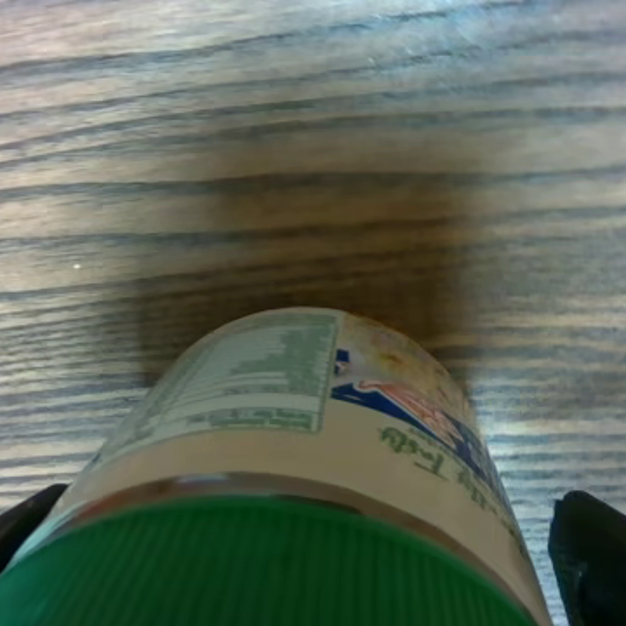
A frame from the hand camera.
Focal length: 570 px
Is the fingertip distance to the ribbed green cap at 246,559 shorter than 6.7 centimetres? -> yes
